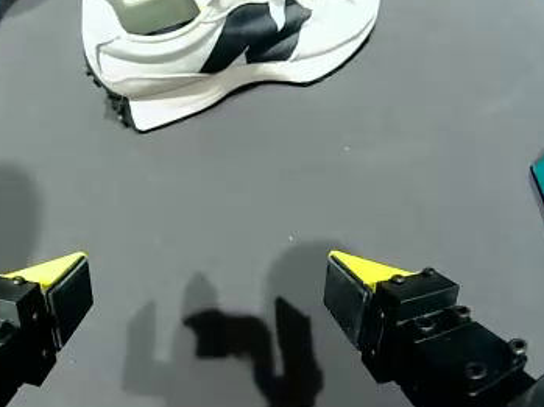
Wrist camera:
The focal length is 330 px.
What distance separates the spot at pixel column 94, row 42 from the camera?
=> 192 millimeters
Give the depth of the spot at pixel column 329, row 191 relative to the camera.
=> 257 millimeters
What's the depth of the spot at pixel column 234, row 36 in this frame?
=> 220 millimeters
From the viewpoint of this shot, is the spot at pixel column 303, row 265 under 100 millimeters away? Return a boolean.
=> False
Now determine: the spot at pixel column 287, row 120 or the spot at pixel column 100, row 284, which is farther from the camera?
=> The spot at pixel column 287, row 120
